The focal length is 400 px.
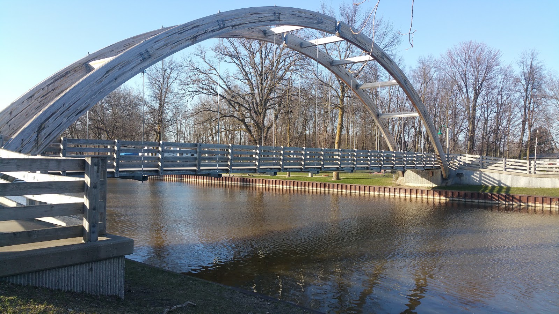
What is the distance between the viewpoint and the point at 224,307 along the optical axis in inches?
266

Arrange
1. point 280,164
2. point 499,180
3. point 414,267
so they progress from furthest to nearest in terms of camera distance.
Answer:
point 499,180 > point 280,164 > point 414,267

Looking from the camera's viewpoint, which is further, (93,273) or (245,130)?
(245,130)

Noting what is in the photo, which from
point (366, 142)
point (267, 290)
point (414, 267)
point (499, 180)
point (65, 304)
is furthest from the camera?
point (366, 142)

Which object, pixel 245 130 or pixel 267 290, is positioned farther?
pixel 245 130

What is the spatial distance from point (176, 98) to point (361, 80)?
591 inches

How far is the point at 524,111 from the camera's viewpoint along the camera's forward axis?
4697cm

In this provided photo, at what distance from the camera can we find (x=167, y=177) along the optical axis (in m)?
47.4

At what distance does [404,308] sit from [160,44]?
32.7ft

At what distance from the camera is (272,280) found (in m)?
10.2

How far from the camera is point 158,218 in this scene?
19375 millimetres

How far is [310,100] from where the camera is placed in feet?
106

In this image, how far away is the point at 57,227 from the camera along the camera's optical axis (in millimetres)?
5066

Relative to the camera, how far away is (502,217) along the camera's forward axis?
2159cm

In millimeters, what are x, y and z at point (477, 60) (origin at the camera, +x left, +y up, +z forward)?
(-23542, 11429, 46938)

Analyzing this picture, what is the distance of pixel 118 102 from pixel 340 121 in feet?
62.7

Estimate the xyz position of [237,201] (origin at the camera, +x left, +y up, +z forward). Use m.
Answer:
(2.92, -3.04, 27.17)

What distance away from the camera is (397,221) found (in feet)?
65.5

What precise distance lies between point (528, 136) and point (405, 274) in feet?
144

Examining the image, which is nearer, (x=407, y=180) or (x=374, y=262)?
(x=374, y=262)

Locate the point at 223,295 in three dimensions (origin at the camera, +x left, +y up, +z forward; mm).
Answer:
(1071, -2645, 7547)

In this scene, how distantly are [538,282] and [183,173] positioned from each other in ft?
35.1

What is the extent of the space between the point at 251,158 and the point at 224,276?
5670 millimetres
